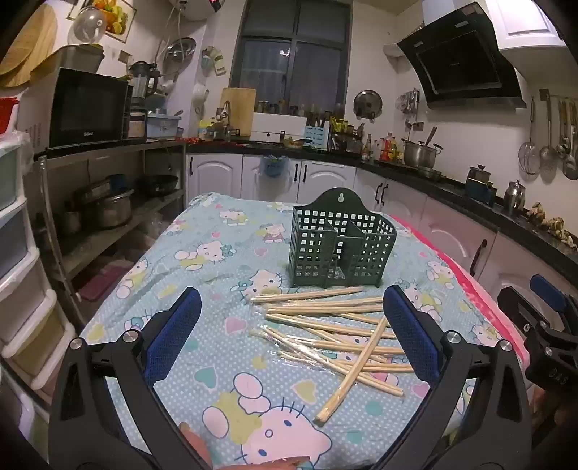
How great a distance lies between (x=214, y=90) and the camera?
1.71 meters

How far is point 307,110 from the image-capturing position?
6.256 ft

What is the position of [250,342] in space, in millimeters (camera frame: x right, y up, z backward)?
(-48, -140, -249)

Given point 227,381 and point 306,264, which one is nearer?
point 227,381

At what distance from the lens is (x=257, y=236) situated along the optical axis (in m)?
0.54

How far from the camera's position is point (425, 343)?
64mm

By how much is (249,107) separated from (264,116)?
16.8 centimetres

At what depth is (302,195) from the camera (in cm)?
160.7

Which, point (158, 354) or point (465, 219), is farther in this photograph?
point (465, 219)

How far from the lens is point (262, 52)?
1.75 meters

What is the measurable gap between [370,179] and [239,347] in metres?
1.33

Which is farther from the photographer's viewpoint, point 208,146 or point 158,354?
point 208,146

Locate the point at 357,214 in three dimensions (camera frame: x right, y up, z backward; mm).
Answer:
(132, 31, -412)

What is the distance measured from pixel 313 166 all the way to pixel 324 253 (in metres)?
1.27

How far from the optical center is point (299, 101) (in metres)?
1.92

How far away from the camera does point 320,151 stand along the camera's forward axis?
5.933 feet

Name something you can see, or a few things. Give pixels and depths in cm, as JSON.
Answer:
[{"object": "metal shelf", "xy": [103, 244], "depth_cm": 65.1}, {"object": "light blue cartoon-print cloth", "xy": [216, 253], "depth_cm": 44.6}, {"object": "dark green plastic utensil basket", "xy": [339, 242], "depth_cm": 35.3}]

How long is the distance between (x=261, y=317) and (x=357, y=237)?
19.6 cm
